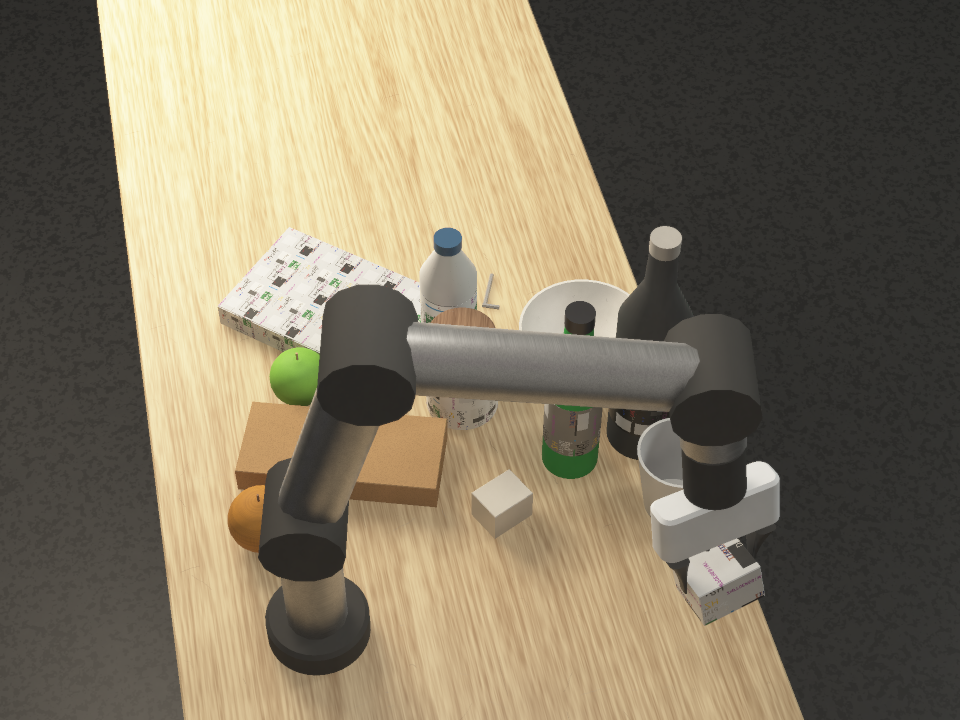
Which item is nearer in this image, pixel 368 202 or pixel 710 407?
pixel 710 407

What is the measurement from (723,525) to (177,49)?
3.612 feet

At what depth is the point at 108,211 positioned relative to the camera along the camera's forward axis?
3245mm

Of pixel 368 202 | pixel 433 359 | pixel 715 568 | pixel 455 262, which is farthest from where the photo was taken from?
pixel 368 202

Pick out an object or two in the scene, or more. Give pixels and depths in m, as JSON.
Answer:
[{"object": "block", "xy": [501, 503], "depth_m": 1.722}]

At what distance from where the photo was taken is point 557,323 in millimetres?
1922

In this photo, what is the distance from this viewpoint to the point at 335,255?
196.0cm

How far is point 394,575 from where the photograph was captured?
1.71 meters

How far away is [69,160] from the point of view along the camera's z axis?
10.947 feet

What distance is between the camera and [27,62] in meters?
3.53

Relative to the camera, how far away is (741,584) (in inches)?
61.81

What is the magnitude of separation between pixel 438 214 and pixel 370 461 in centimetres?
40.4

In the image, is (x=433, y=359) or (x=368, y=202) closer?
(x=433, y=359)

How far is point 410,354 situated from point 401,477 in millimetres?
444

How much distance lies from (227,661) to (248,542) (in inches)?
4.75

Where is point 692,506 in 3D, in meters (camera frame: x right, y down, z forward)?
(0.190, 0.131, 1.512)

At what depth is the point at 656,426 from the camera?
1729 mm

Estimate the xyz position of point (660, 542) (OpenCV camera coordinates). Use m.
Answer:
(0.162, 0.164, 1.523)
